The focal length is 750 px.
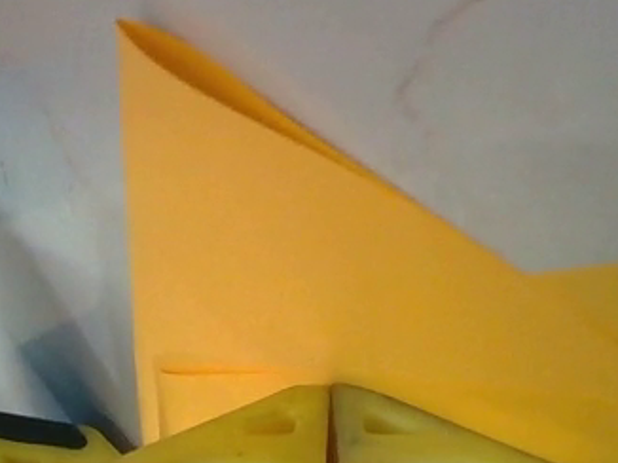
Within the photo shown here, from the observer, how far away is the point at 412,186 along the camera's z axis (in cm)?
7.1

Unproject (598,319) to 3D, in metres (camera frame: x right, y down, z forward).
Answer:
(0.024, 0.007, 0.061)

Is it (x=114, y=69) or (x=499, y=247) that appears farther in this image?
(x=114, y=69)

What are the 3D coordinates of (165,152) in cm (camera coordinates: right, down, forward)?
(-1.9, -1.1, 10.0)

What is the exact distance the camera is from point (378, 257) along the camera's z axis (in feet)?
0.26

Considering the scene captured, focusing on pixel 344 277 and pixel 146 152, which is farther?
pixel 146 152

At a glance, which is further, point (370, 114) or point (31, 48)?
point (31, 48)

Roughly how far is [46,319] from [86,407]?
24 mm

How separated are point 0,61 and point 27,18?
0.068 ft

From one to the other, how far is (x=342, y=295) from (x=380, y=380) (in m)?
0.01

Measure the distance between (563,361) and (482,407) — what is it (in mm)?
14

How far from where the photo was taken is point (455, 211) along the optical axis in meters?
0.07

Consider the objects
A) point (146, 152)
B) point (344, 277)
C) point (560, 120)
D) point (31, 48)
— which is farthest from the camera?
point (31, 48)

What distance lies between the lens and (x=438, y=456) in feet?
0.24

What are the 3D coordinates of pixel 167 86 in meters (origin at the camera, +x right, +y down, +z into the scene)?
(-0.018, -0.018, 0.092)

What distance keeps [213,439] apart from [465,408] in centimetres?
2.6

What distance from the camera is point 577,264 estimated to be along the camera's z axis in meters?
0.06

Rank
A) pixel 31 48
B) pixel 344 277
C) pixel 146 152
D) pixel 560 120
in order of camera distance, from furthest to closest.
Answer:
pixel 31 48 > pixel 146 152 > pixel 344 277 > pixel 560 120

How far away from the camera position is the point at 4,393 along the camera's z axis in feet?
0.85

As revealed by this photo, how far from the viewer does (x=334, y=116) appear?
7.5cm

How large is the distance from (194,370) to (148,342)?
0.043 ft

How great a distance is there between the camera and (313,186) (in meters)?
0.08

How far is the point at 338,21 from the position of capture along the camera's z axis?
6.9 cm
